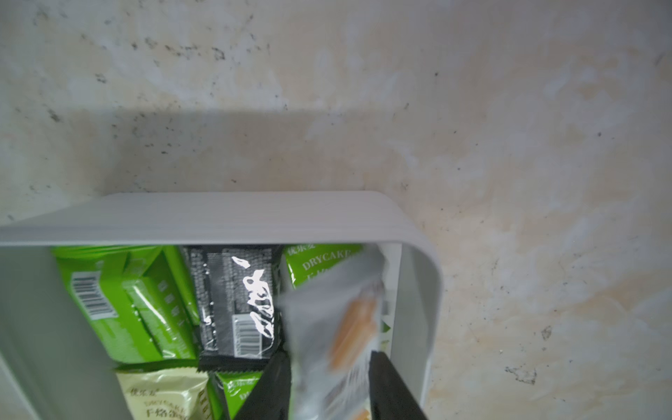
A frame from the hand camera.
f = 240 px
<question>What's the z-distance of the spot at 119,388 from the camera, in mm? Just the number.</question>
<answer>142</answer>
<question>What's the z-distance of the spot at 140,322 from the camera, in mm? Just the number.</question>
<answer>123</answer>
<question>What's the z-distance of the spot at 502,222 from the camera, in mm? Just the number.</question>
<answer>139</answer>
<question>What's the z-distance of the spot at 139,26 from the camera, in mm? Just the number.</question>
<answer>108</answer>
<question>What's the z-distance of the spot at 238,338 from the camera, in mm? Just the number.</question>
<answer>127</answer>
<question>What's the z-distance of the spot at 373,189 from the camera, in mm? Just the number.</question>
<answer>132</answer>
